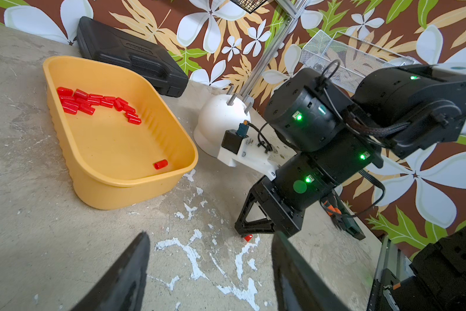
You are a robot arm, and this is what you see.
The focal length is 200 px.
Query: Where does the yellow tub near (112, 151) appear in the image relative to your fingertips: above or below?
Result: above
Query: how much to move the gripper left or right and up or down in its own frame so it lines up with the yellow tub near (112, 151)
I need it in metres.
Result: 0.15 m to the left, 0.07 m down
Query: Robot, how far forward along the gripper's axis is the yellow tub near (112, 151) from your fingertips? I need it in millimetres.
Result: 193 mm
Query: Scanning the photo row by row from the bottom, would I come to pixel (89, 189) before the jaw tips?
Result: no
